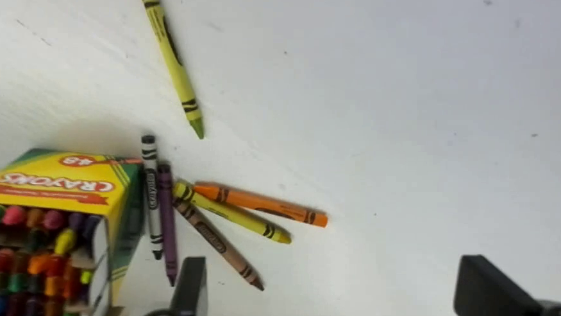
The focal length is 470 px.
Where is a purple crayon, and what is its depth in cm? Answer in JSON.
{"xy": [167, 209], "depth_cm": 30.8}
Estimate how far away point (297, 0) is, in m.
0.260
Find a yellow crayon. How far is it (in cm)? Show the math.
Pixel: (226, 211)
Edge pixels: (174, 187), (290, 238)
Size in pixels = sqrt((290 - 174)^2 + (238 - 187)^2) = 127 px
Real size ≈ 8.5 cm
Depth = focal length * real size / size in pixels = 470 * 8.5 / 127 = 31.5 cm
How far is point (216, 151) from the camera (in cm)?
29.7
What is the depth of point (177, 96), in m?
0.283
